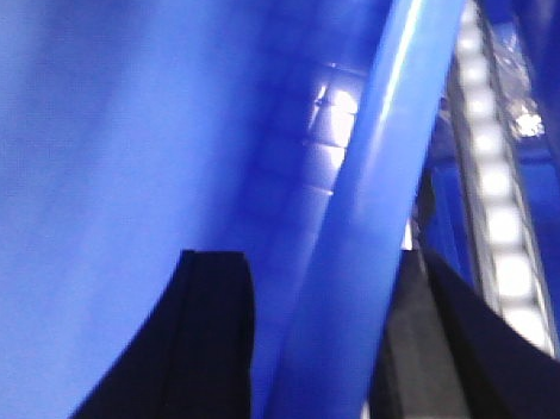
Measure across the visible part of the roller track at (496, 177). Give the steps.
True size: about 4.1 cm
Edges: (462, 185), (517, 173)
Size in pixels = sqrt((517 - 462)^2 + (185 - 173)^2) = 56 px
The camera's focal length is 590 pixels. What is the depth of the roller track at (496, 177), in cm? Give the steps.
Depth = focal length * true size / size in pixels = 590 * 4.1 / 56 = 43.2 cm
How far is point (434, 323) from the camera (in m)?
0.097
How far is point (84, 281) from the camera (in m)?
0.262
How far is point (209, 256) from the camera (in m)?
0.107
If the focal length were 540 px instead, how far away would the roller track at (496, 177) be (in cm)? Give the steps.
Depth = focal length * true size / size in pixels = 540 * 4.1 / 56 = 39.5 cm
